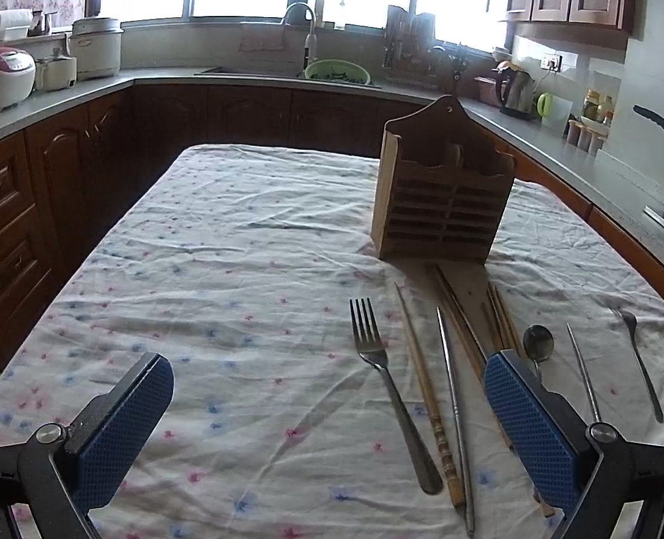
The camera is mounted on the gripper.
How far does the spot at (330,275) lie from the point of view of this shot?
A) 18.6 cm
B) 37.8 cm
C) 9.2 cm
B
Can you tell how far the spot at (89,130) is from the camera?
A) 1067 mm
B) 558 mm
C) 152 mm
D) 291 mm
A
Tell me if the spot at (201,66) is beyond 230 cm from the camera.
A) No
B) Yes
A
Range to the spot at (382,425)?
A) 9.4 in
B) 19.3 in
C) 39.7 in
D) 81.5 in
A
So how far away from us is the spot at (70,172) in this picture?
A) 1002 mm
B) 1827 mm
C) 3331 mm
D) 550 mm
A
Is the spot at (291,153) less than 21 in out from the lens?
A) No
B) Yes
A
